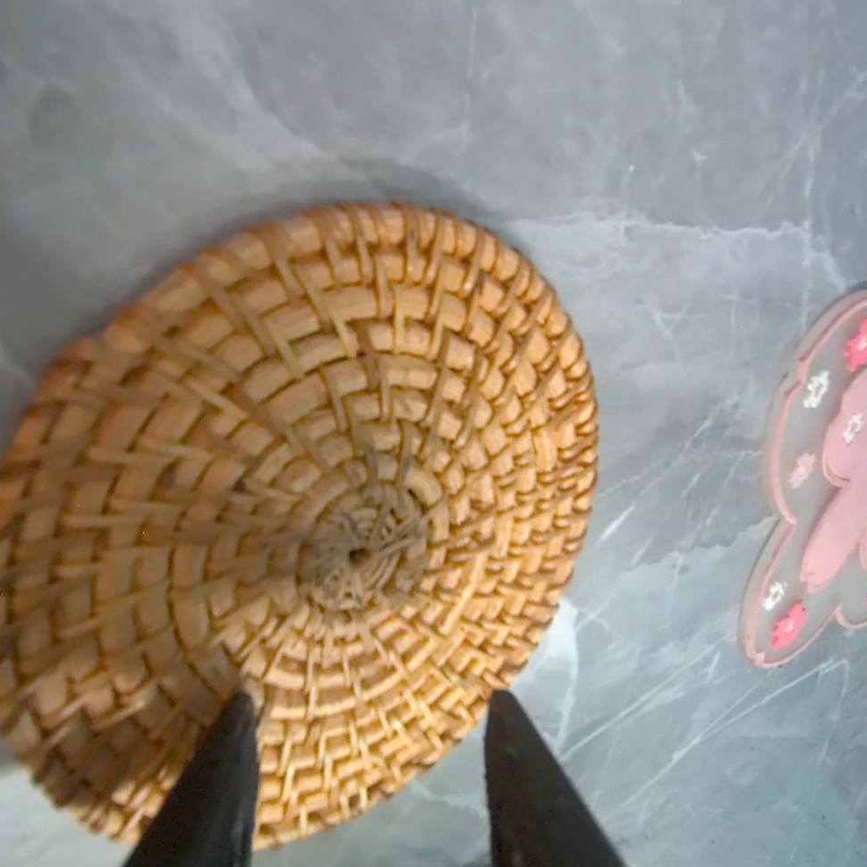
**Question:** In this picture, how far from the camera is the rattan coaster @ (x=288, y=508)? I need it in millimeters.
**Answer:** 91

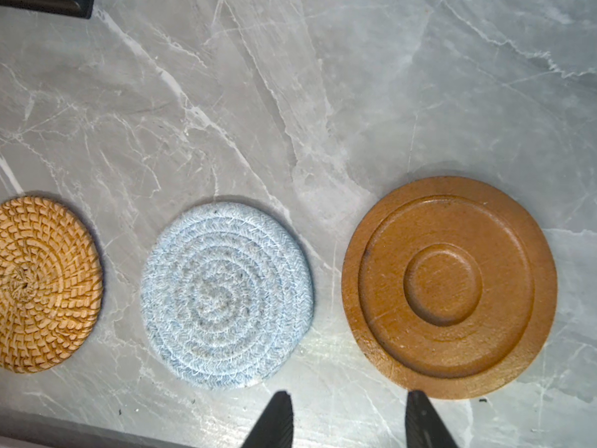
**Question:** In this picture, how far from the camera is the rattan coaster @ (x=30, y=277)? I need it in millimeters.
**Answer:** 224

